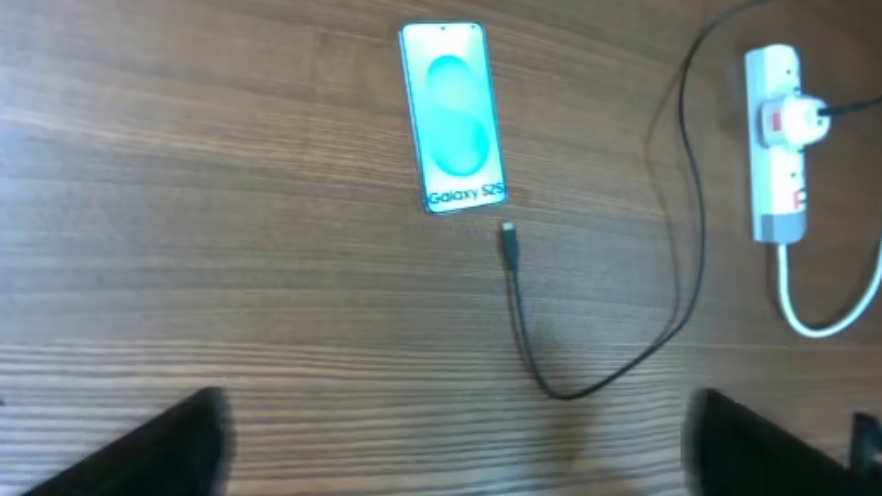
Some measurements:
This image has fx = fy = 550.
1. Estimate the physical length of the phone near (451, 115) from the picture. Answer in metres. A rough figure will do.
0.14 m
